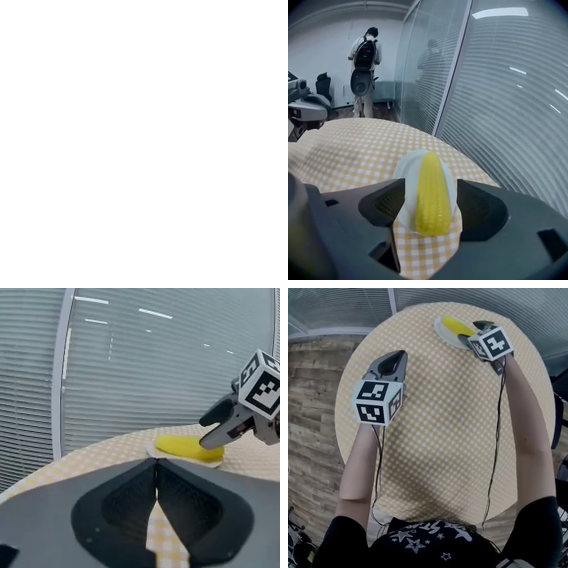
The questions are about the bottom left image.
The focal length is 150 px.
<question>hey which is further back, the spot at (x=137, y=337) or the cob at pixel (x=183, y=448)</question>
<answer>the spot at (x=137, y=337)</answer>
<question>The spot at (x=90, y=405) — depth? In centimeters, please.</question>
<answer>about 53 cm</answer>
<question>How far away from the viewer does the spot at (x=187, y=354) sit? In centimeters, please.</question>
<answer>about 53 cm</answer>
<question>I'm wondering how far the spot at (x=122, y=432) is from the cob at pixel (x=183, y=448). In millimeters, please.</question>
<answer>about 333 mm</answer>
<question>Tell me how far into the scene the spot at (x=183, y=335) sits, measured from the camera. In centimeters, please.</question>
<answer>about 49 cm</answer>
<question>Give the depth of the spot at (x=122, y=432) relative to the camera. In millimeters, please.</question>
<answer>about 617 mm</answer>
